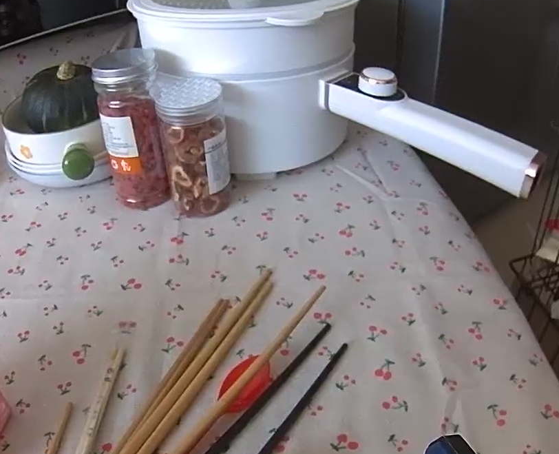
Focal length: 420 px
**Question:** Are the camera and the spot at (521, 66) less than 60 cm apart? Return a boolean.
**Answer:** False

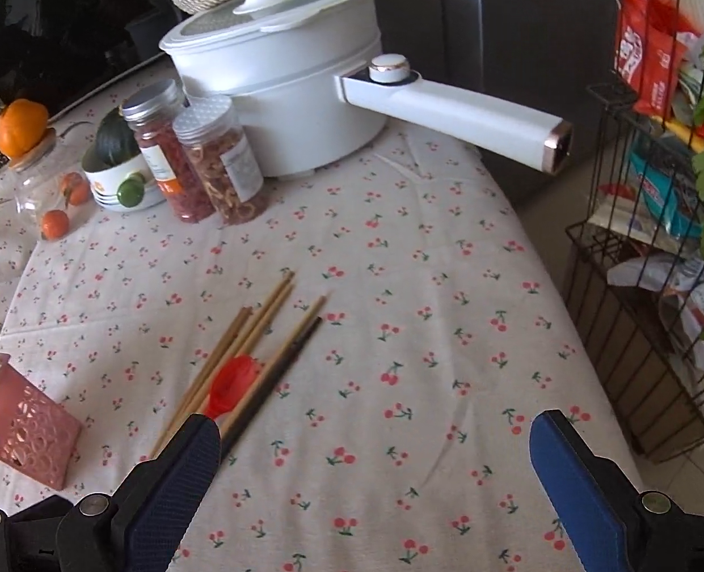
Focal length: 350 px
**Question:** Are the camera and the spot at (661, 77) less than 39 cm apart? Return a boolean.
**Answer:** True

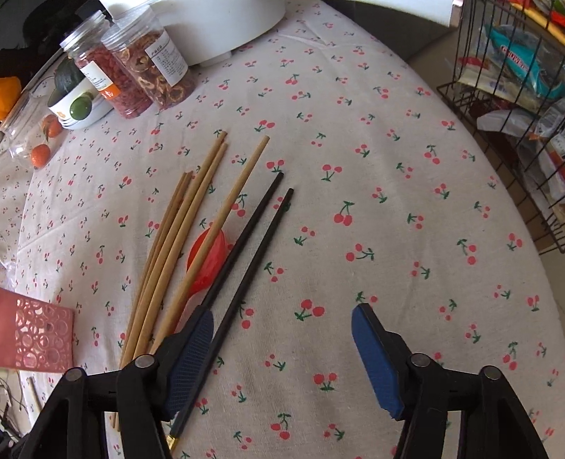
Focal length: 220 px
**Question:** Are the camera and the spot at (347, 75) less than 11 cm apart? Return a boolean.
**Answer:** False

